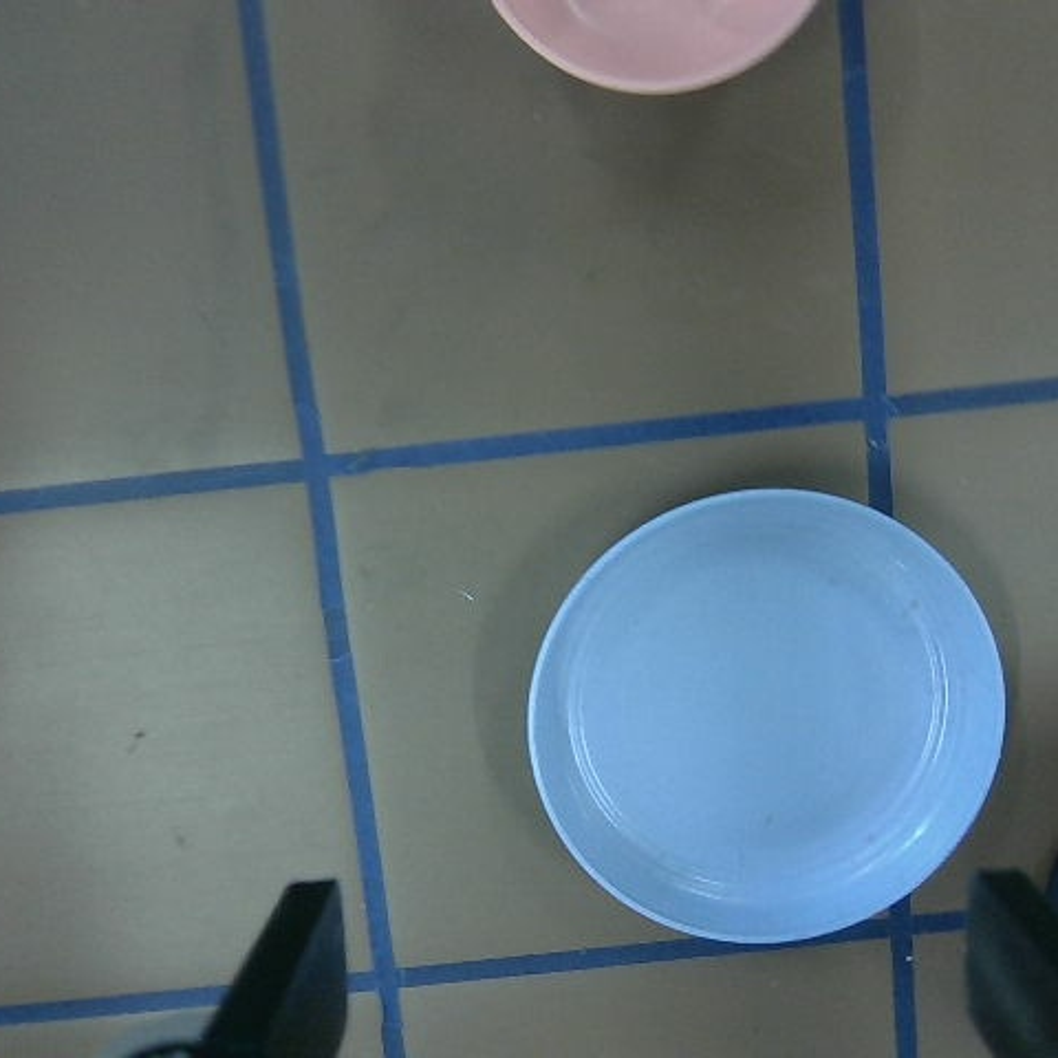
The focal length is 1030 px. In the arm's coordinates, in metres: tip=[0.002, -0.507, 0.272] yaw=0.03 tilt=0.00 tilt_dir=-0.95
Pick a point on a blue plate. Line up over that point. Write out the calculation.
Blue plate: pixel (768, 695)
Where the gripper would land: (603, 593)
Gap right in the image ≈ 0.072 m
Gap up in the image ≈ -0.049 m
Image right, in the arm's axes = (cos(yaw), sin(yaw)) = (cos(0.03), sin(0.03)) = (1.000, 0.030)
Image up, in the arm's axes = (-sin(yaw), cos(yaw)) = (-0.030, 1.000)
Move = gap right × image right + gap up × image up = 0.072 × (1.000, 0.030) + (-0.049) × (-0.030, 1.000) = (0.073, -0.047) m
New position = tip + move = (0.002, -0.507) + (0.073, -0.047) = (0.075, -0.554) m
Length of the move = √(0.073² + (-0.047)²) = 0.087 m
Lined up already (within 0.02 m)? 0.087 ≥ 0.02, so no
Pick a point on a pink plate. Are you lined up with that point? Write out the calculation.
Pink plate: pixel (629, 45)
Where the gripper would land: (603, 593)
Gap right in the image ≈ 0.015 m
Gap up in the image ≈ 0.217 m
Image right, in the arm's axes = (cos(yaw), sin(yaw)) = (cos(0.03), sin(0.03)) = (1.000, 0.030)
Image up, in the arm's axes = (-sin(yaw), cos(yaw)) = (-0.030, 1.000)
Move = gap right × image right + gap up × image up = 0.015 × (1.000, 0.030) + 0.217 × (-0.030, 1.000) = (0.008, 0.217) m
New position = tip + move = (0.002, -0.507) + (0.008, 0.217) = (0.010, -0.290) m
Length of the move = √(0.008² + 0.217²) = 0.217 m
Lined up (within 0.02 m)? 0.217 ≥ 0.02, so no
